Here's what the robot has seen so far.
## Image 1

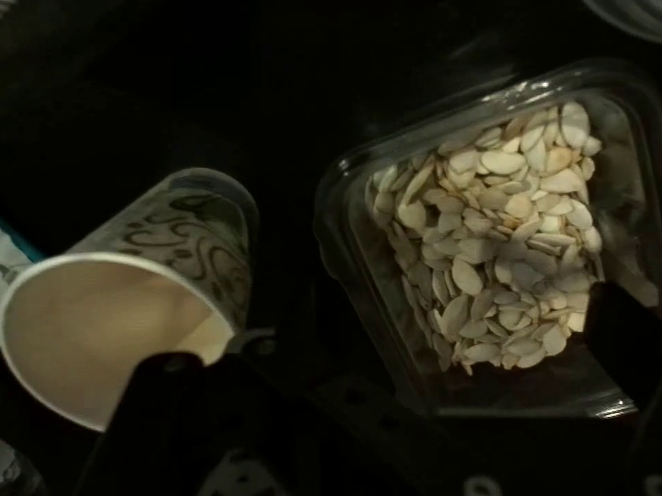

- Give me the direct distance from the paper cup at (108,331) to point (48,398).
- Around 3.5 cm
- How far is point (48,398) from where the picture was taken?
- Around 20.2 cm
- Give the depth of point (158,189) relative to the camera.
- Around 25.0 cm
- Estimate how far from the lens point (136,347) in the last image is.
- Around 23.5 cm
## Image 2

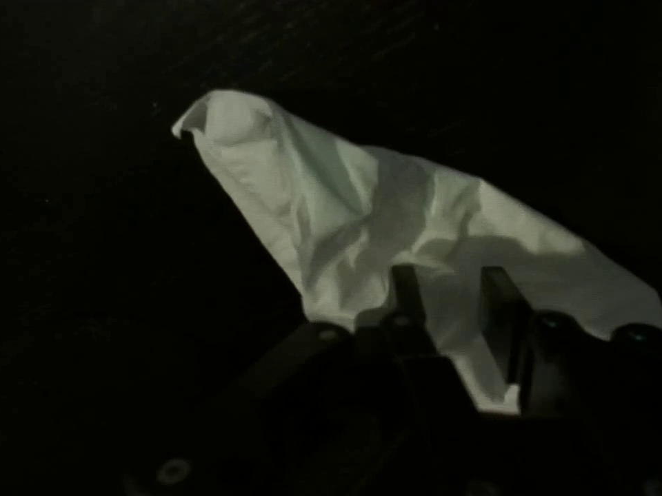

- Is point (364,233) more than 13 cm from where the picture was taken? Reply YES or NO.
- YES
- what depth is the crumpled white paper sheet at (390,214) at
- Around 16.7 cm
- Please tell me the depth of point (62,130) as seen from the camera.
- Around 19.6 cm
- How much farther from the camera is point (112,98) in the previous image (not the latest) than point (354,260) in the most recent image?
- 8.3 cm
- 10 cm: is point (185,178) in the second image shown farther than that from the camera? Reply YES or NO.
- YES
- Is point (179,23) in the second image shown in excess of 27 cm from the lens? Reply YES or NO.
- NO
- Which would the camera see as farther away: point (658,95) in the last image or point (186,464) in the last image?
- Point (658,95) in the last image
